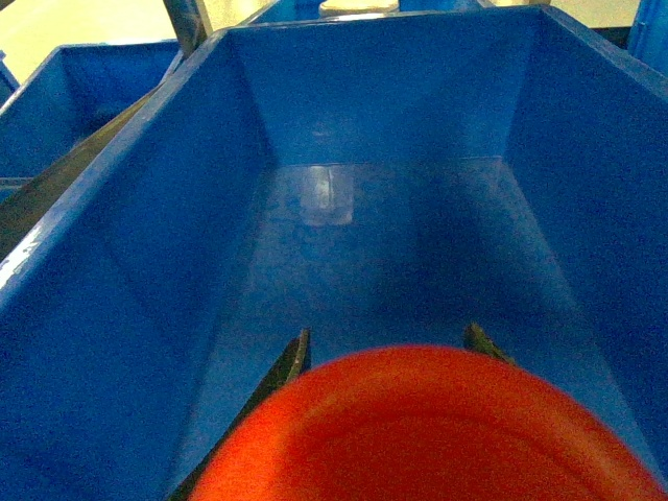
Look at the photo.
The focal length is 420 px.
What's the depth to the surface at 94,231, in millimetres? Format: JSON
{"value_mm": 216}
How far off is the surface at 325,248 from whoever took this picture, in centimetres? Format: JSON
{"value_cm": 43.2}
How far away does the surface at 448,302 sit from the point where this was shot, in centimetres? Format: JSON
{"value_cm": 37.0}
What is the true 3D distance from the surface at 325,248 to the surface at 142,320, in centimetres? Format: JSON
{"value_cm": 20.9}
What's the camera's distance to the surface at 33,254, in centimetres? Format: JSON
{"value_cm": 18.1}
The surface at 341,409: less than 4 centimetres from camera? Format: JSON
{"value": false}
